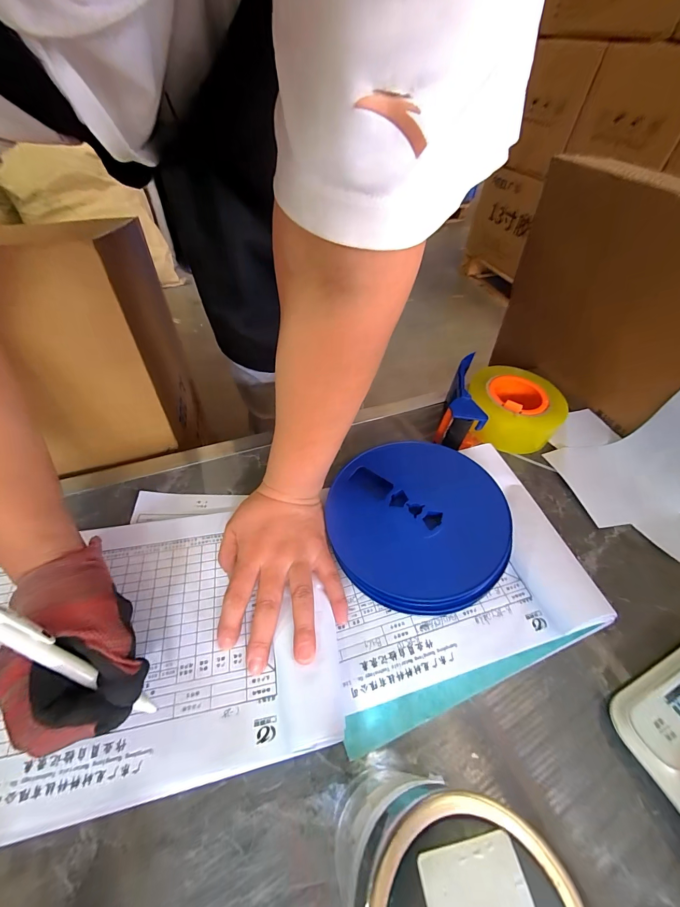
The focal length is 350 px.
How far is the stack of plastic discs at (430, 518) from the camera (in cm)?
34.8
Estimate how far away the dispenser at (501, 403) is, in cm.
44.5
